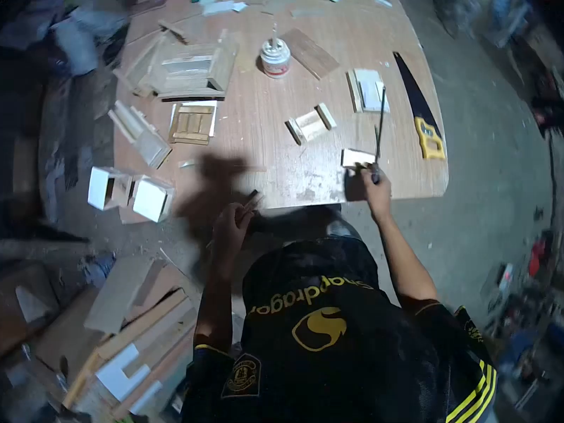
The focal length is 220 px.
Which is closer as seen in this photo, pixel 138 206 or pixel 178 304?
pixel 138 206

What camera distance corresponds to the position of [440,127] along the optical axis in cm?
57.9

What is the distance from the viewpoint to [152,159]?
0.56 metres

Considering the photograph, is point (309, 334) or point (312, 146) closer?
point (309, 334)

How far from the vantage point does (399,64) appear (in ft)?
1.82

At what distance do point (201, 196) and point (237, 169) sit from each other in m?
0.14

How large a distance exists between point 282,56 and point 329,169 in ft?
1.16

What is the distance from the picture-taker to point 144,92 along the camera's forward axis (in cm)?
57.3

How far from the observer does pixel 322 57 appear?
54.8 centimetres

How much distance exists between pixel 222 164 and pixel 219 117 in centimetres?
14.8

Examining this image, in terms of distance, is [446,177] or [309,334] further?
[446,177]

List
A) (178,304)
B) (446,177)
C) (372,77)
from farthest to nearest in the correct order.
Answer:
1. (178,304)
2. (446,177)
3. (372,77)

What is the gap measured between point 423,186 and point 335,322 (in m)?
0.59

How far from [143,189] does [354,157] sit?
63.4 cm

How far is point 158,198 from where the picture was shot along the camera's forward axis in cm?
55.5

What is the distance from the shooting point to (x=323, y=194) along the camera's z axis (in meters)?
0.64

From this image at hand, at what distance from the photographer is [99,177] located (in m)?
0.45

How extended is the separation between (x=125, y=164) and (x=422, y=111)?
1.06 metres

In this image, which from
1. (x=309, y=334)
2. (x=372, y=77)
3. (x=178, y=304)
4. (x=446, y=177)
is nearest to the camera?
(x=309, y=334)

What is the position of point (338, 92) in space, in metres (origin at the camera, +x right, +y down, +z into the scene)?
(0.176, -0.368, 0.584)

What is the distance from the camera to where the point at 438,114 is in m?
0.57

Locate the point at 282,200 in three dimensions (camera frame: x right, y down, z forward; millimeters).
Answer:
(1, -32, 636)

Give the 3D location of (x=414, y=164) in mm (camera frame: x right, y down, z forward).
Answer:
(438, -158, 611)
